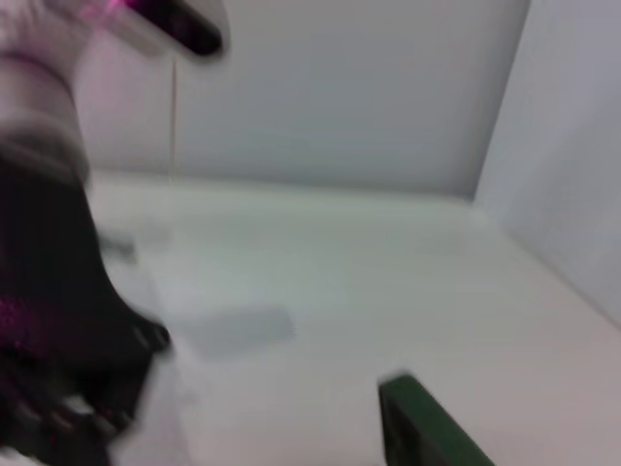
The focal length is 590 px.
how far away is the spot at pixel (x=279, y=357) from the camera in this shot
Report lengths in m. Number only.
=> 0.516
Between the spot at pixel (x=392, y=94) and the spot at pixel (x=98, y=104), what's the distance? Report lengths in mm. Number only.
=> 420
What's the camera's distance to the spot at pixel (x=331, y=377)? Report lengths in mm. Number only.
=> 502
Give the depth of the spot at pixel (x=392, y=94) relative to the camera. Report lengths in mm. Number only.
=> 891
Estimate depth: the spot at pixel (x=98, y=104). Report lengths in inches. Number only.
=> 31.4
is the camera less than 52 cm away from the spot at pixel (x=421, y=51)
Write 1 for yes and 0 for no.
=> 0
